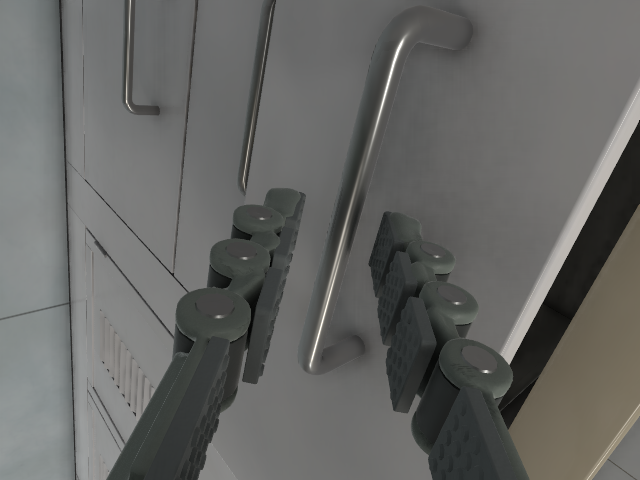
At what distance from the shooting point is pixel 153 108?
0.49 m

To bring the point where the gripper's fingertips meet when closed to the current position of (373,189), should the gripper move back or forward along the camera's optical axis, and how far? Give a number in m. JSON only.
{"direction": "forward", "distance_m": 0.048}

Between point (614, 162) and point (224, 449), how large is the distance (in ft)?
1.03

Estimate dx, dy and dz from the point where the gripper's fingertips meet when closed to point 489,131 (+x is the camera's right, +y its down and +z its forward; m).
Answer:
(0.052, -0.042, 0.007)

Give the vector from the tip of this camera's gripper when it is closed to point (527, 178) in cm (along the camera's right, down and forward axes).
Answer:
(6.2, -2.5, 0.0)

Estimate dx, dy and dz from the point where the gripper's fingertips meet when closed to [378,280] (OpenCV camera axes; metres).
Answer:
(0.014, 0.009, 0.002)

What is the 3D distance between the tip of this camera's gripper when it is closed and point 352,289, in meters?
0.07

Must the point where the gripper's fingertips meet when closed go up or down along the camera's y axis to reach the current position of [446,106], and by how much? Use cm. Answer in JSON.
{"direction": "up", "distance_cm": 5.3}

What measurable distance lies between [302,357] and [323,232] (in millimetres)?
64

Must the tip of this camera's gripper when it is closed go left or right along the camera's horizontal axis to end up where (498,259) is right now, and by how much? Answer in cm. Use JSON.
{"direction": "right", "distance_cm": 5.7}

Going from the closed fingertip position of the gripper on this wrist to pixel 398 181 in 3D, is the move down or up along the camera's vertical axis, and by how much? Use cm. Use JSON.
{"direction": "up", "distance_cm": 2.8}

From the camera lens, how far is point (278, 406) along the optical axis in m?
0.28

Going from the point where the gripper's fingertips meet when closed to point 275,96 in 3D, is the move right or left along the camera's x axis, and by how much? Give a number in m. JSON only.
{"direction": "left", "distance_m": 0.028}

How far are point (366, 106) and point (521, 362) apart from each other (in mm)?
455

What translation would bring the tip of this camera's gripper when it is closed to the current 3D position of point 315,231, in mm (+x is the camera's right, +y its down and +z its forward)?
(-8, -9, 79)

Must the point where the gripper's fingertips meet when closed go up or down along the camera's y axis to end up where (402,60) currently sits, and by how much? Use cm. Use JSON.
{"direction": "up", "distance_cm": 5.8}

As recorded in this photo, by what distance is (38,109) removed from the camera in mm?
713

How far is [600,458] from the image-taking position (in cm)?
21.0

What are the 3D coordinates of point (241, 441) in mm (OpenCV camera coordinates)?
(-55, 141, 320)

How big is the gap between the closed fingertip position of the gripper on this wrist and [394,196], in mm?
52
